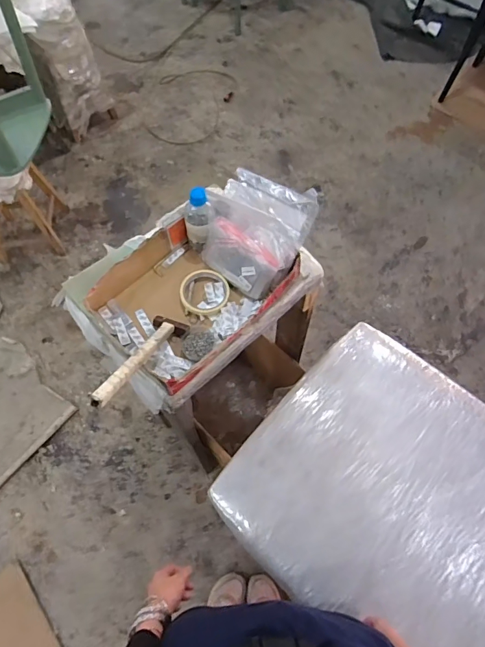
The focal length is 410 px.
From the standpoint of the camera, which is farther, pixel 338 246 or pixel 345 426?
pixel 338 246

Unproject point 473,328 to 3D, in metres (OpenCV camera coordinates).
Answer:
(0.932, 0.020, 1.662)

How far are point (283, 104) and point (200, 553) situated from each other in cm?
237.6

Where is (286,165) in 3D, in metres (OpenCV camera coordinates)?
(0.235, -0.849, 2.216)

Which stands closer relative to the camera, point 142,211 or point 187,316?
point 187,316

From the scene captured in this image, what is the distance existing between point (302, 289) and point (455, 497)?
0.469m

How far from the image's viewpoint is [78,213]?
6.554 ft

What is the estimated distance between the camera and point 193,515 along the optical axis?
134.9cm

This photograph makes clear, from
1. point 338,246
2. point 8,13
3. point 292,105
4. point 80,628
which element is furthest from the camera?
point 292,105

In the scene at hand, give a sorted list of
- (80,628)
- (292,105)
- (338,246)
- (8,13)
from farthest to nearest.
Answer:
(292,105) > (338,246) > (8,13) > (80,628)

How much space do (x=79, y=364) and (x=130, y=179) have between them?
106.3 cm

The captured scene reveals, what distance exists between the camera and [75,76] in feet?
6.880

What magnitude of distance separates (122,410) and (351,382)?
0.940 metres

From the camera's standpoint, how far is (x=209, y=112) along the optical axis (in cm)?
247.8

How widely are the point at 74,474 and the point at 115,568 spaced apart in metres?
0.331

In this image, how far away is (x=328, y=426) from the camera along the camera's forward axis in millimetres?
801

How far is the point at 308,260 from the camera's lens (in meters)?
0.809

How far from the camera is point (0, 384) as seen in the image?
1.537 metres

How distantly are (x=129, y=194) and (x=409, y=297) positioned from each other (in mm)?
1448

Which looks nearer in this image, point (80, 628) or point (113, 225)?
point (80, 628)

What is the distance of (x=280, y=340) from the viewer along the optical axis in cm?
115.8

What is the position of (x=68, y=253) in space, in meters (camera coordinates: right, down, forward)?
(-0.799, -0.320, 1.891)

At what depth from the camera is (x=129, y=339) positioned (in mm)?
738
